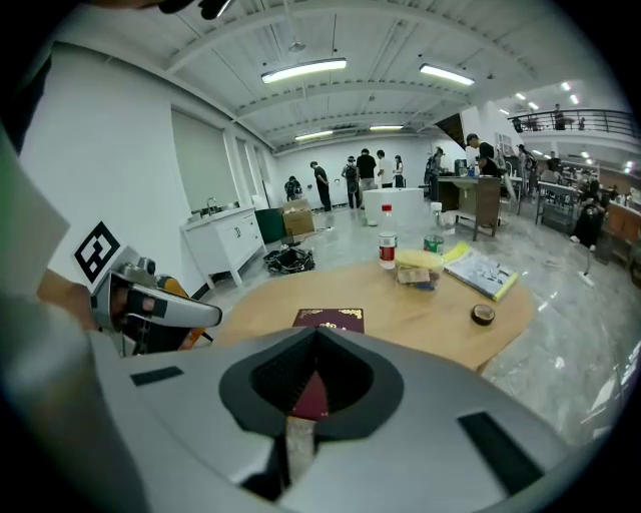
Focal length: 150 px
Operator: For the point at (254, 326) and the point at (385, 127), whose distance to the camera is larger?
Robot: the point at (385, 127)
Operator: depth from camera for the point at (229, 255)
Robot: 1471 millimeters
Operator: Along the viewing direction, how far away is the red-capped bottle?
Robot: 485 millimeters
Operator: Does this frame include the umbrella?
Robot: no
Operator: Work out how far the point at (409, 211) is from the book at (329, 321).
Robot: 2638 millimeters
